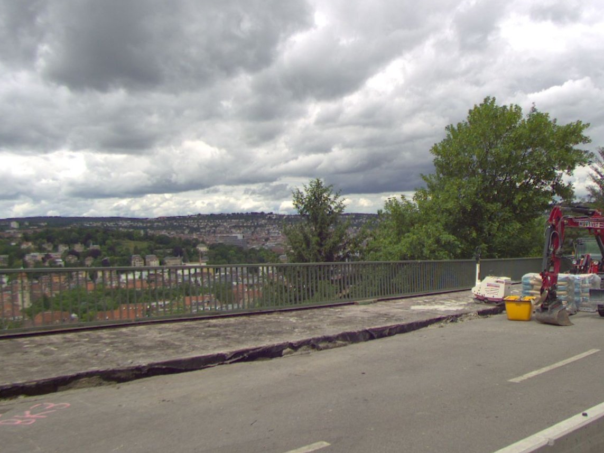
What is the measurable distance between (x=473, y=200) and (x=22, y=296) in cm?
2012

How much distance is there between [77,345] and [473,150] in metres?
21.6

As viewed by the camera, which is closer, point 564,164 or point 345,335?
point 345,335

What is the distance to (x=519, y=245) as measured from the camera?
25383mm

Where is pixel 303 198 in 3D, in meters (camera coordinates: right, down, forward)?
(0.12, -1.61, 31.74)

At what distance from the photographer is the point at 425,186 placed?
94.1ft

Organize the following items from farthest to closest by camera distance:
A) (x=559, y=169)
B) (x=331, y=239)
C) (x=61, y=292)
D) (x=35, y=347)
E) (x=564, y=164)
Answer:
1. (x=331, y=239)
2. (x=559, y=169)
3. (x=564, y=164)
4. (x=61, y=292)
5. (x=35, y=347)

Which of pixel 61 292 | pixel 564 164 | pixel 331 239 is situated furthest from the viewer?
pixel 331 239

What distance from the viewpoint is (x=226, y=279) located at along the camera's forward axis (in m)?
11.0

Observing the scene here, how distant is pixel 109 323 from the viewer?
942cm

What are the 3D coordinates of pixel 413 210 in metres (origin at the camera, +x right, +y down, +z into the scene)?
(5.73, -0.78, 26.62)

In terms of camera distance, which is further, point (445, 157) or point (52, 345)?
point (445, 157)

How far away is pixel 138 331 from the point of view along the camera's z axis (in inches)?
358

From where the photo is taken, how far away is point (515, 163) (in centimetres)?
2915

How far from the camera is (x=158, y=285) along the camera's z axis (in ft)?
33.2

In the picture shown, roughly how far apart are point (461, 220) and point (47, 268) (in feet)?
69.5

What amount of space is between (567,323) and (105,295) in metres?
9.22

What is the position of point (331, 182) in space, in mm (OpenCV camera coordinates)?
(1848, -2566, 31901)

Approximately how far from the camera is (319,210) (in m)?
30.2

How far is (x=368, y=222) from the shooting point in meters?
32.6

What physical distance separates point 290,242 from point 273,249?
2008mm

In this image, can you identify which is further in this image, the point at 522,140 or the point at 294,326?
the point at 522,140

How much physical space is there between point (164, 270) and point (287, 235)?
19.2 m
